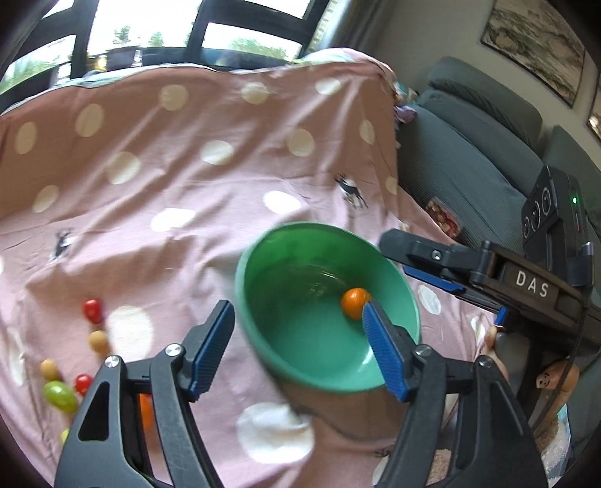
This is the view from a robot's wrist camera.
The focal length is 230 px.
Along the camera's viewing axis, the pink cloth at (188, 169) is 0.381 meters out.
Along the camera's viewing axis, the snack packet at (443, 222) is 0.555 meters out.
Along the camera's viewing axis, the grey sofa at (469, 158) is 0.585 meters out.
